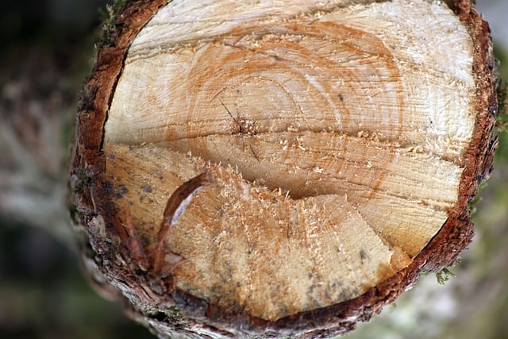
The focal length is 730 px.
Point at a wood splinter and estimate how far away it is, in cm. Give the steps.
Position in the image: (176, 213)
Opposite edges: (152, 271), (203, 172)
Size in the image = sqrt((203 - 152)**2 + (271 - 172)**2) = 111 px
Real size ~ 5.0 cm
Depth = focal length * real size / size in the image = 730 * 5.0 / 111 = 32.9 cm
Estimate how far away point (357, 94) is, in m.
0.350
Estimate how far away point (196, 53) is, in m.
0.358
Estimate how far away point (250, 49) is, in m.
0.358
